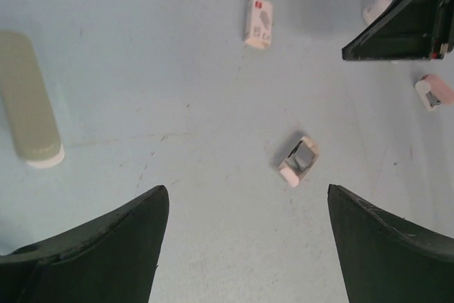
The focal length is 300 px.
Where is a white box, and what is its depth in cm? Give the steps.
Location: (258, 24)
Endpoints: (246, 22), (272, 24)
Apparent size = sqrt((272 - 246)**2 + (24 - 22)**2) = 26 px
Actual size ~ 3.3 cm
Distance = focal length * actual size / apparent size = 300 * 3.3 / 26 = 38.1 cm
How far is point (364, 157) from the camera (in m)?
0.450
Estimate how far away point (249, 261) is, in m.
0.345
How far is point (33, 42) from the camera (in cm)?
26.6
